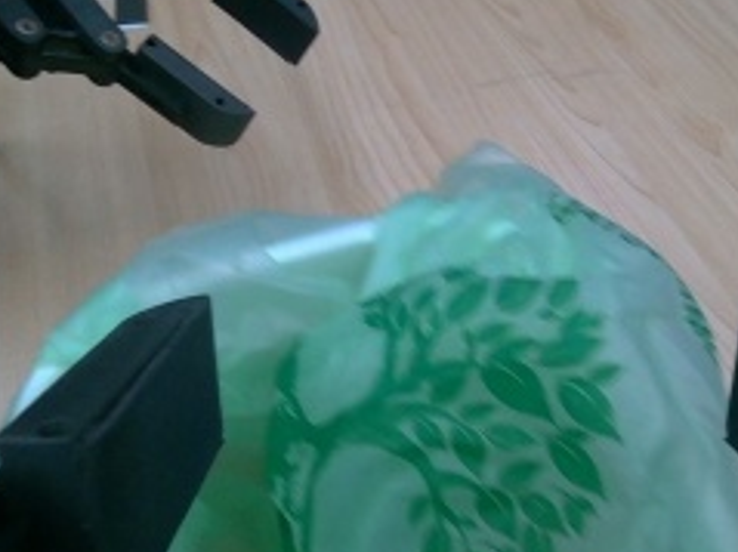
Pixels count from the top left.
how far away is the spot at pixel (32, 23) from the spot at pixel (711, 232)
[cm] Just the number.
34.0
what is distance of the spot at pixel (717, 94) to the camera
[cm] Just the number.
43.8
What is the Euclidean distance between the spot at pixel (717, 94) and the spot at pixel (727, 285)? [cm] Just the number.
16.3
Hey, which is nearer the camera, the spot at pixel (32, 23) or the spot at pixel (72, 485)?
spot at pixel (72, 485)
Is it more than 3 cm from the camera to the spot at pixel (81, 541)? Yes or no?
yes
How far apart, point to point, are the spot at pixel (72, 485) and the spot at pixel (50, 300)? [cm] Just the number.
29.8
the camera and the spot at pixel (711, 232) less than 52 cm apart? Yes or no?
yes
